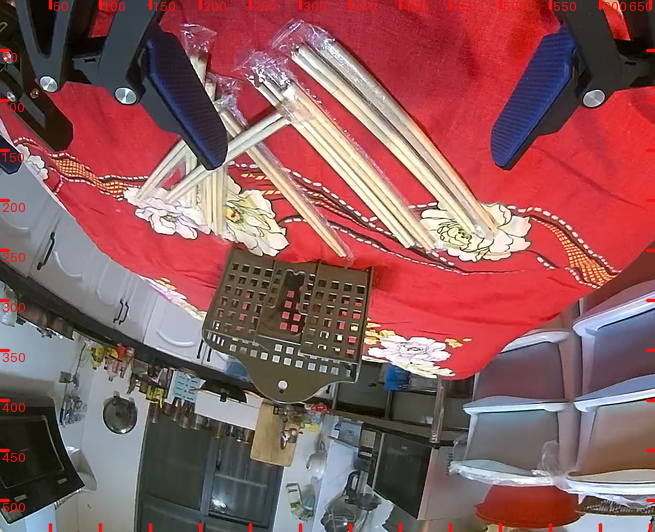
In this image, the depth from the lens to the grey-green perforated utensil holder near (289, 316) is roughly 33.9 centimeters.
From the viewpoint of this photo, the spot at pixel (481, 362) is 61.0 centimeters away.
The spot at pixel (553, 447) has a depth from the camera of 45.7 centimeters.
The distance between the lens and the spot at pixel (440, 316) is 43.3 centimeters.
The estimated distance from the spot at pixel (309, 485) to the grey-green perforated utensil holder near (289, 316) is 237.5 centimeters.
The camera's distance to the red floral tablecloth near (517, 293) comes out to 32.6 centimeters.
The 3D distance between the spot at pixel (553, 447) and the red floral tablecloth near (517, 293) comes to 42.9 centimeters.
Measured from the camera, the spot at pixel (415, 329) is 51.2 centimeters away.
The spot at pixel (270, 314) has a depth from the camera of 33.9 centimeters.
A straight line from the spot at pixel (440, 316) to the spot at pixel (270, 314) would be 23.9 centimeters long.
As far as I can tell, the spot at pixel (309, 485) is 206.8 centimeters from the camera.
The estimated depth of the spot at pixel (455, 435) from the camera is 79.4 centimeters.
